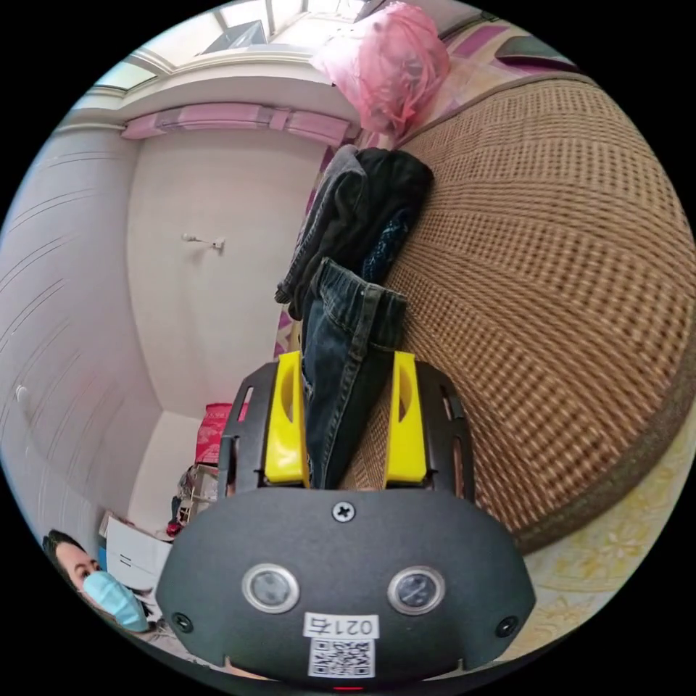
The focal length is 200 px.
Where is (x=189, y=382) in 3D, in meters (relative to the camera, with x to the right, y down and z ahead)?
(-2.468, 0.440, 2.551)

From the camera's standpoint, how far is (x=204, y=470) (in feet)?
7.782

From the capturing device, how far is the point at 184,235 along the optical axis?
1444mm

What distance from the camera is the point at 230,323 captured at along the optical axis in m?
2.179

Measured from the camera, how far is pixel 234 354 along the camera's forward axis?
245.3 cm

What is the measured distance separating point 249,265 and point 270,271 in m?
0.229

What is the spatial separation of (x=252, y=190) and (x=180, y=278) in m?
1.225

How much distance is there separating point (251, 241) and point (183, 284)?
953 mm

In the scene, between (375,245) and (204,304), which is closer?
(375,245)

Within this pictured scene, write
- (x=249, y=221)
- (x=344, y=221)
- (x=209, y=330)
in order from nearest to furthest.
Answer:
(x=344, y=221) → (x=249, y=221) → (x=209, y=330)

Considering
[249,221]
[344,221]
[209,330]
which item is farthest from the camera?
[209,330]

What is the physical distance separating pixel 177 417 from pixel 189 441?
553 mm

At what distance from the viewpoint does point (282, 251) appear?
5.844 feet

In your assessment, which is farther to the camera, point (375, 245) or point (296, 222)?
point (296, 222)

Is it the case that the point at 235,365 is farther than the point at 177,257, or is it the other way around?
the point at 235,365

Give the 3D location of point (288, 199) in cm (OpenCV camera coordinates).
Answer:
(-55.4, -136.9, 147.8)

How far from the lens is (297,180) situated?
4.537ft

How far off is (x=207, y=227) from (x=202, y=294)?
747mm

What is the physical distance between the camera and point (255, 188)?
53.66 inches

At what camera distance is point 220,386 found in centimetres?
275.1

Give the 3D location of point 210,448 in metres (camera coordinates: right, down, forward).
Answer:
(-2.058, 1.385, 2.404)

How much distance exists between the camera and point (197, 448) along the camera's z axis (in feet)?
7.731

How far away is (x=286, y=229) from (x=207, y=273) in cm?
97.6
